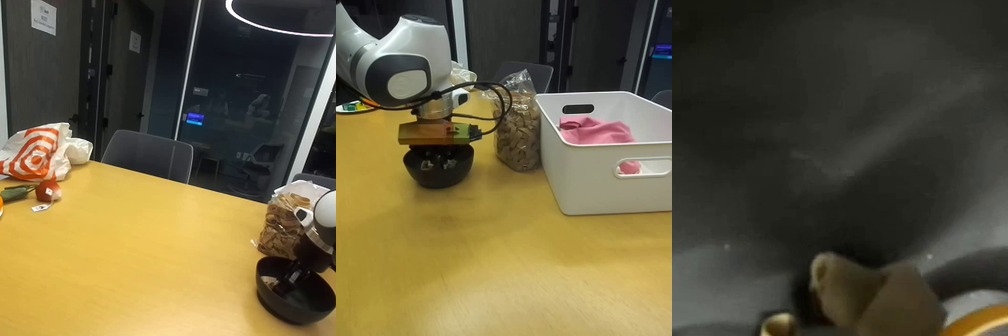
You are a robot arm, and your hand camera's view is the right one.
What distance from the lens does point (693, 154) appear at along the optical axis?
145 mm

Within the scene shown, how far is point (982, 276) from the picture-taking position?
170mm

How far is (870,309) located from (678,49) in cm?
6.5

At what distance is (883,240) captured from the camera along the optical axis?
163 millimetres

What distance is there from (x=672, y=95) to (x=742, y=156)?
0.062ft

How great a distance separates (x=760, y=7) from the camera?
0.432ft

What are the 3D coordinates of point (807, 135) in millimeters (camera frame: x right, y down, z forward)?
(-6, -6, 149)

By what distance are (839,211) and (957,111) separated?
0.030 meters

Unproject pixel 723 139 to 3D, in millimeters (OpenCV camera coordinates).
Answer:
(-22, -6, 145)

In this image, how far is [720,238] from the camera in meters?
0.155

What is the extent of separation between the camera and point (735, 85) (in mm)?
140

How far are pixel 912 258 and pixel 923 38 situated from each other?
4.8 centimetres

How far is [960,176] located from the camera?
160 millimetres

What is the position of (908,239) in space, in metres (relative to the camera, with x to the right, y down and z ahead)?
(0.014, 0.015, 0.164)

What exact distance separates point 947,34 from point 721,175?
0.049 meters

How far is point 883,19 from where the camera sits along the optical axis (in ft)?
0.460

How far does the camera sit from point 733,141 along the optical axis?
0.145 meters
